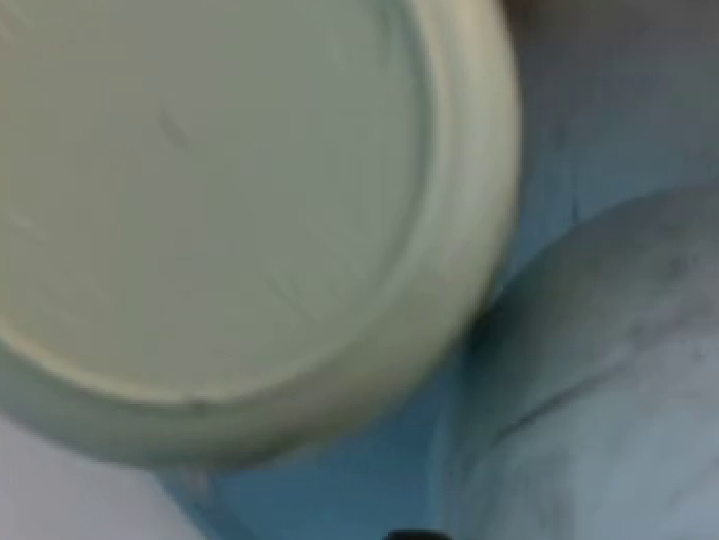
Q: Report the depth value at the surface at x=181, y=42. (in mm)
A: roughly 109 millimetres
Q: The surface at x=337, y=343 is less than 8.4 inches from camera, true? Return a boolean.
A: true
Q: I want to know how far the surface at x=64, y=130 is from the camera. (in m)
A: roughly 0.109 metres
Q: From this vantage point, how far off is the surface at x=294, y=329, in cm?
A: roughly 11.0 centimetres
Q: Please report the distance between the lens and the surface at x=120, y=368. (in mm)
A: roughly 110 millimetres
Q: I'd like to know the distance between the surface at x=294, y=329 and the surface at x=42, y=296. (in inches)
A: roughly 0.9 inches
